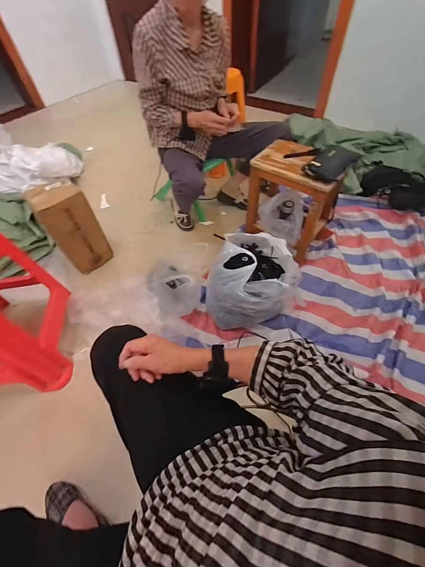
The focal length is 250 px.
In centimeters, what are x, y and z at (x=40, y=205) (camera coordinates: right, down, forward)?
(-62.5, -28.2, 92.4)

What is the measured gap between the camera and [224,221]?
53.36 inches

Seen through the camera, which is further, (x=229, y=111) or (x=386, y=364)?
(x=229, y=111)

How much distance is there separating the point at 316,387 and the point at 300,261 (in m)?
0.926

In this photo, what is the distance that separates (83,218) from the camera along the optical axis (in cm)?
101.6

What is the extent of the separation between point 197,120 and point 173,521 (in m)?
1.222

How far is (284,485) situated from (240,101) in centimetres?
179.6

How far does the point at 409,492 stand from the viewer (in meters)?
0.160

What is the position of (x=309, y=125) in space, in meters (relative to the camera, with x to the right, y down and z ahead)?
(0.580, -0.946, 1.524)

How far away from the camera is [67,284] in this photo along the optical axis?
1234 millimetres

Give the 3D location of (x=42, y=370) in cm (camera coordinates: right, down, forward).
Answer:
(-55.9, 28.5, 83.5)

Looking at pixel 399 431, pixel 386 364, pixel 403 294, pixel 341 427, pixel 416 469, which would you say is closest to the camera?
pixel 416 469

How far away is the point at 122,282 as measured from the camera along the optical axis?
3.432 ft

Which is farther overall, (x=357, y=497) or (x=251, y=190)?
(x=251, y=190)

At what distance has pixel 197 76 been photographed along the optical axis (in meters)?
0.982

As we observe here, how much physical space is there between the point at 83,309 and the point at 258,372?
31.91 inches

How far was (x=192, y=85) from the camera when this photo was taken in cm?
98.8

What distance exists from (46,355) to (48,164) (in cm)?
122.9

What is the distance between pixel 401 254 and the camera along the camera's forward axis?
1.139 m

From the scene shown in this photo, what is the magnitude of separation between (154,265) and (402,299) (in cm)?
99.0

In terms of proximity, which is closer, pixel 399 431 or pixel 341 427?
pixel 399 431

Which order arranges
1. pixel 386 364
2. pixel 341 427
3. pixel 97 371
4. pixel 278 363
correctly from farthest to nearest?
pixel 386 364
pixel 97 371
pixel 278 363
pixel 341 427

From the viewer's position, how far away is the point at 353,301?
1.029 m
